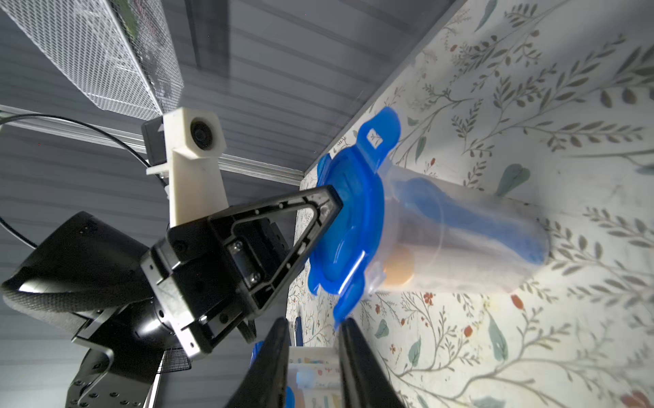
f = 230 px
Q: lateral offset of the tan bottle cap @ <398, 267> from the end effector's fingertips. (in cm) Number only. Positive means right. 4.2
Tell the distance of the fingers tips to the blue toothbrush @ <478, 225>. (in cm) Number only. 11.3
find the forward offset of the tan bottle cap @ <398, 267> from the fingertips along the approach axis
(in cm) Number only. 3.2
